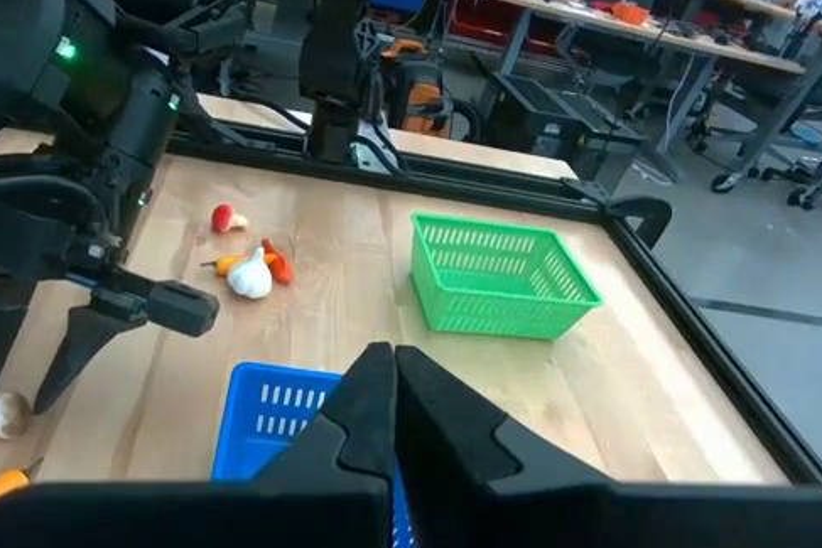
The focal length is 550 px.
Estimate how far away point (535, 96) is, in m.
2.231
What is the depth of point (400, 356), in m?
0.099
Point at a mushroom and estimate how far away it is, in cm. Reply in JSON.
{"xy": [5, 419], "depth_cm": 30.8}
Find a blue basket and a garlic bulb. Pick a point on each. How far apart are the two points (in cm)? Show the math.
Blue basket: pixel (279, 395), depth ≈ 33.8 cm
Garlic bulb: pixel (248, 275), depth ≈ 44.6 cm
Difference across the image ≈ 8.2 cm
Depth difference = 44.6 - 33.8 = 10.8 cm
Total distance = sqrt(difference across the image^2 + depth difference^2) = sqrt(8.2^2 + 10.8^2) = 13.6 cm
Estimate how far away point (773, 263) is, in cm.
262.7
